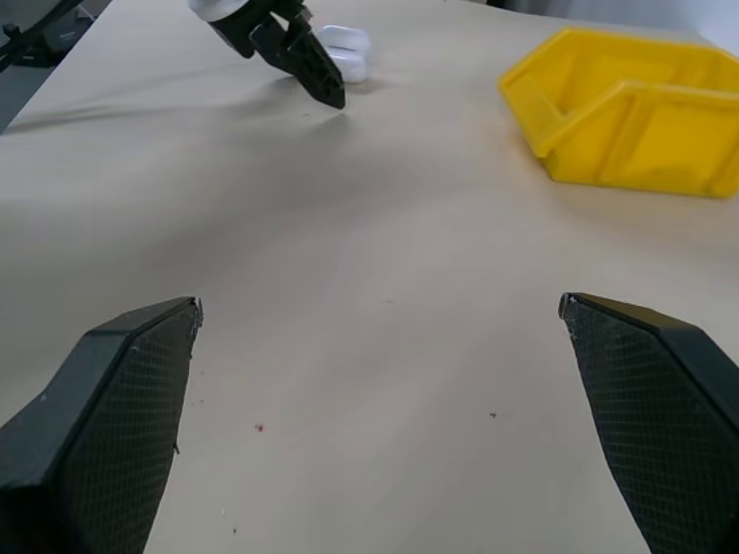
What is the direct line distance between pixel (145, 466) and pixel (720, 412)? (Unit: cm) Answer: 7 centimeters.
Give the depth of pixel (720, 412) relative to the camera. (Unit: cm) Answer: 6 centimeters.
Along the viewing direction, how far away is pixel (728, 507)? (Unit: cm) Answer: 6 centimeters.
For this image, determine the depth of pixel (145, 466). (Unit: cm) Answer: 7 centimeters.
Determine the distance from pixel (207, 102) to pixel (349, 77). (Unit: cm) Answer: 13 centimeters.
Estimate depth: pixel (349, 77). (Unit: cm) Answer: 47 centimeters.
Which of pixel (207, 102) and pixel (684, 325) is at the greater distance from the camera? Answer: Pixel (207, 102).
